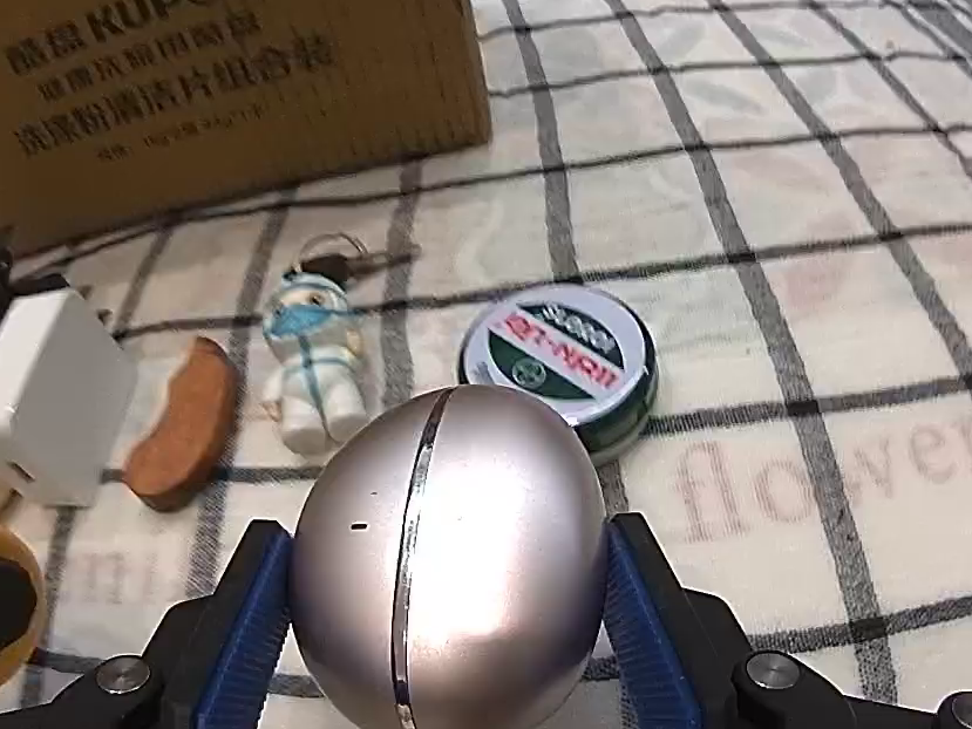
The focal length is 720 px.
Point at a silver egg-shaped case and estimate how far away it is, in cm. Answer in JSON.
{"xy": [449, 573], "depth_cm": 9.9}
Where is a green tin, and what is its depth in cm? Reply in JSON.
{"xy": [557, 362], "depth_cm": 17.2}
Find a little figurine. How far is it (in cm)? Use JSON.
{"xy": [313, 362], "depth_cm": 19.0}
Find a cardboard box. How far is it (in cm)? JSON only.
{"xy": [184, 11], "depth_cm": 21.2}
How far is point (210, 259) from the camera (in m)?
0.259
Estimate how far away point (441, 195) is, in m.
0.254
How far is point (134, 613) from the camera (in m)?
0.169
